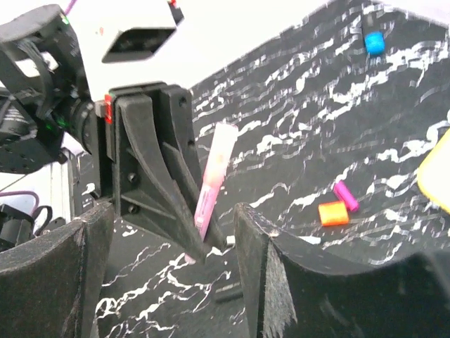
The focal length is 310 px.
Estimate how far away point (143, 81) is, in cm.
22.1
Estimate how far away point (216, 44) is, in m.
0.677
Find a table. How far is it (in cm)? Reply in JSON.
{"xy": [283, 127], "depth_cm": 50.6}
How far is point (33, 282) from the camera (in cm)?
7.1
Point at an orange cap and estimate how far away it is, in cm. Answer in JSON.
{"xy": [333, 213], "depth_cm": 37.6}
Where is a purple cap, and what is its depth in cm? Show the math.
Position in the image: (346, 195)
Edge pixels: (336, 183), (355, 211)
Apparent size = sqrt((355 - 336)^2 + (211 - 183)^2) = 34 px
Actual size ≈ 4.3 cm
Distance from the camera = focal length * actual size / apparent size = 310 * 4.3 / 34 = 39.2 cm
